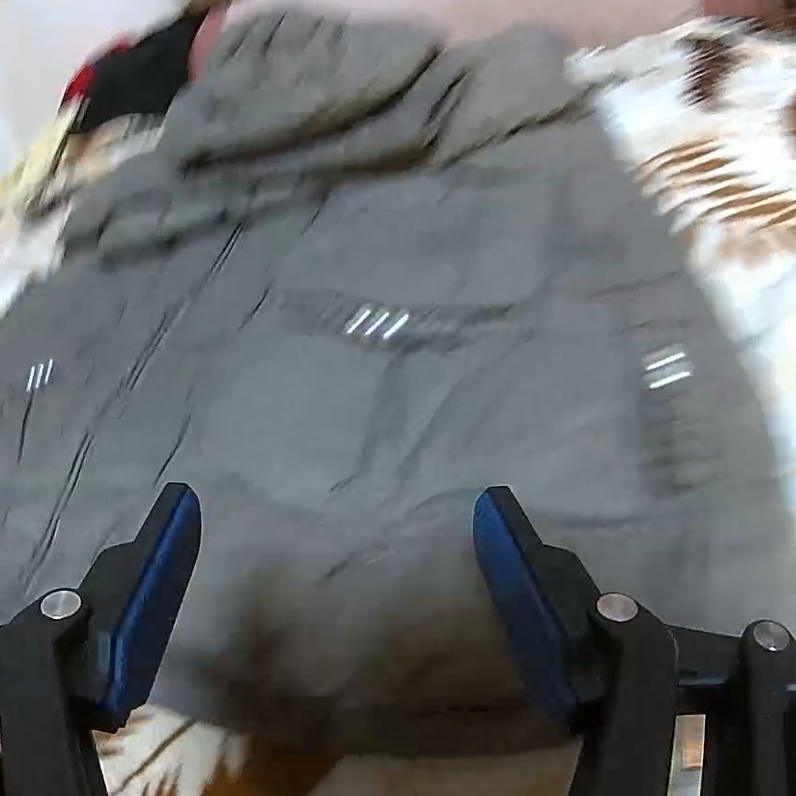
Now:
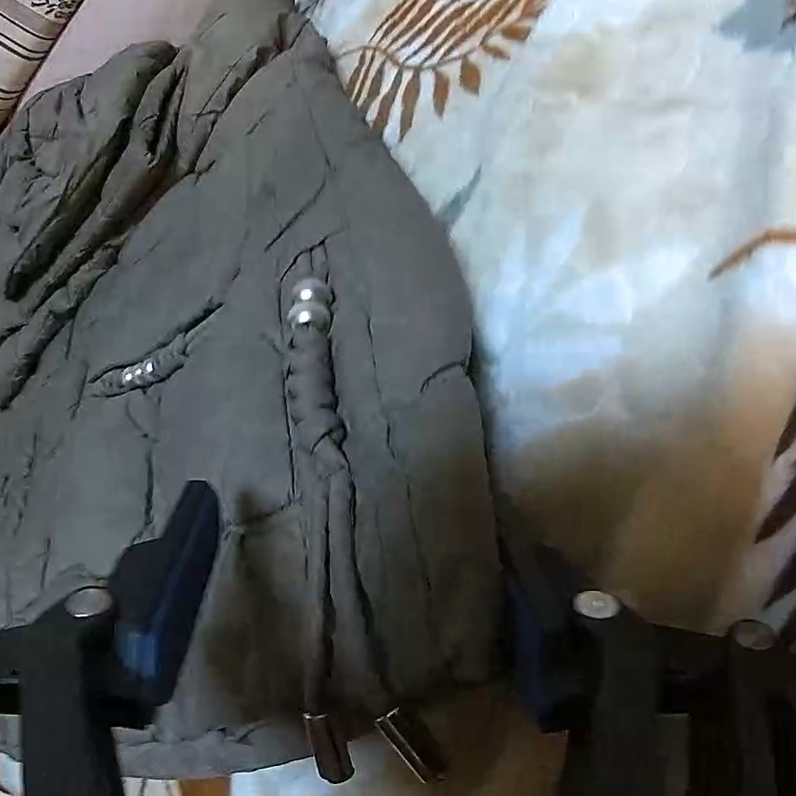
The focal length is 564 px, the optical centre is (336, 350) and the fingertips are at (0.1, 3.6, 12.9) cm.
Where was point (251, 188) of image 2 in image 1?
[565, 229]
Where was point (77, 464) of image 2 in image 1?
[245, 373]
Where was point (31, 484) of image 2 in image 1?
[148, 363]
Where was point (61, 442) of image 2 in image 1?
[220, 341]
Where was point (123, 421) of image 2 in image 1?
[340, 362]
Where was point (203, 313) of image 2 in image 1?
[489, 312]
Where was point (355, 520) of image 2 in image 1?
[704, 558]
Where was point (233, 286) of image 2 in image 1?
[543, 307]
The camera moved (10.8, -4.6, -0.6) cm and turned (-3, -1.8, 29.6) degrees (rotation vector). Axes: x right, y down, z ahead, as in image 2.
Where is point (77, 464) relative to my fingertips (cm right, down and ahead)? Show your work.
Same point in image 1: (245, 373)
Lens distortion: too large to triangulate
Estimated depth ~ 25.9 cm
Right of the camera ~ -13.1 cm
Down from the camera ~ 5.7 cm
Offset = (right, down, depth) - fingertips = (-13.1, 5.7, 25.9) - (0.1, 3.6, 12.9) = (-13.2, 2.1, 13.0) cm
If I closed now, would that point be between the fingertips? no
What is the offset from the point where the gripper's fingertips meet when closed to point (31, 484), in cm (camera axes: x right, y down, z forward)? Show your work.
Same point in image 1: (148, 363)
Lens distortion: too large to triangulate
Estimated depth ~ 29.9 cm
Right of the camera ~ -18.5 cm
Down from the camera ~ 8.1 cm
Offset = (right, down, depth) - fingertips = (-18.5, 8.1, 29.9) - (0.1, 3.6, 12.9) = (-18.6, 4.5, 17.0) cm
If I closed now, would that point be between the fingertips? no
